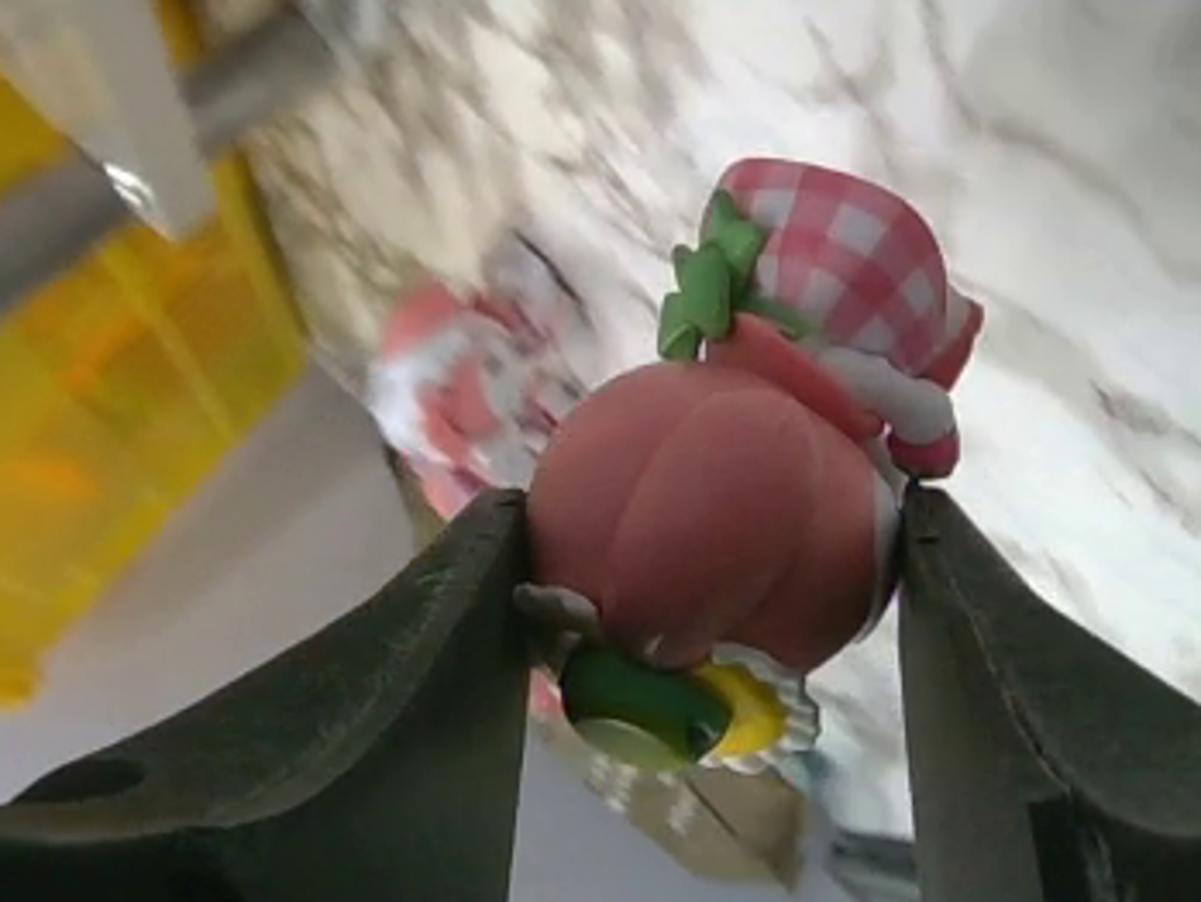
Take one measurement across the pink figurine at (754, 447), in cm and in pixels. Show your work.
True size ≈ 5.5 cm
Edge pixels: (648, 666), (880, 189)
Size in pixels = sqrt((880 - 648)^2 + (666 - 189)^2) = 530 px
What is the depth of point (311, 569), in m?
0.807
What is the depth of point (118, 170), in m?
0.345
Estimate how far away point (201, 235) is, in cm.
55.2
